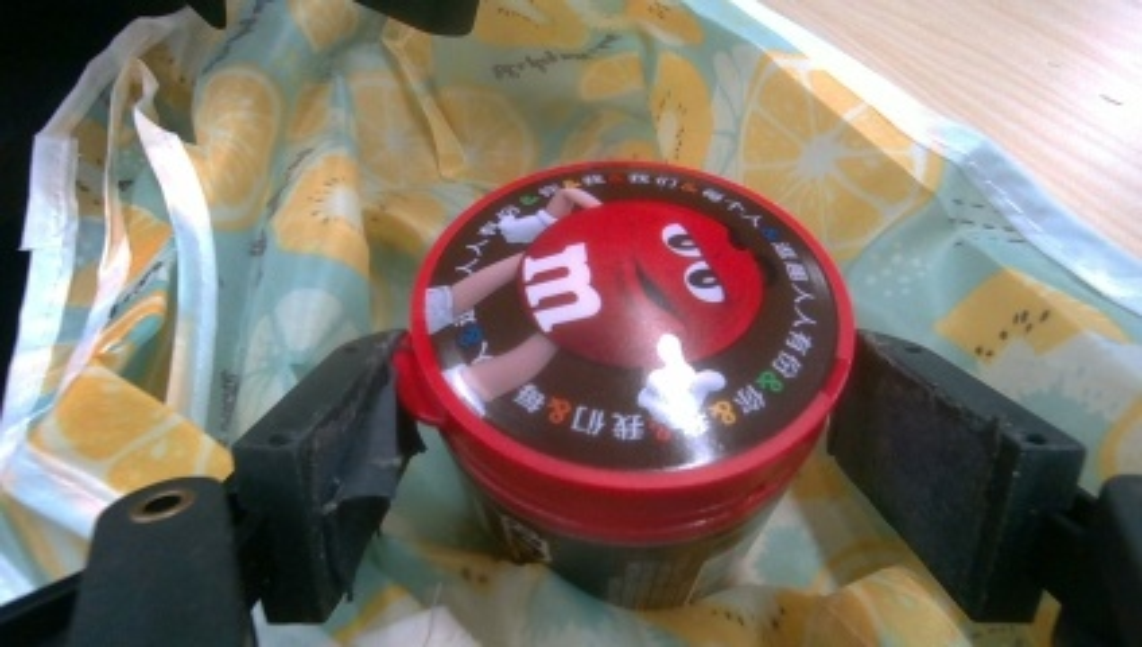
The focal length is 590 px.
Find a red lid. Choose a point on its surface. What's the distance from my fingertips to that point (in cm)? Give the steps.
Where the fingertips would meet: pixel (616, 357), depth ≈ 11.2 cm
Red lid: pixel (631, 314), depth ≈ 8.0 cm
Forward = object depth - fingertip depth = 8.0 - 11.2 = -3.2 cm
Right of the fingertips ≈ 0.0 cm
Down from the fingertips ≈ -0.8 cm
Distance = √(forward² + right² + down²) = √((-3.2)² + 0.0² + (-0.8)²) = 3.3 cm
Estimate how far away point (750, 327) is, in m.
0.079
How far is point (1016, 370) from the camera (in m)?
0.097
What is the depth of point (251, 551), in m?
0.058
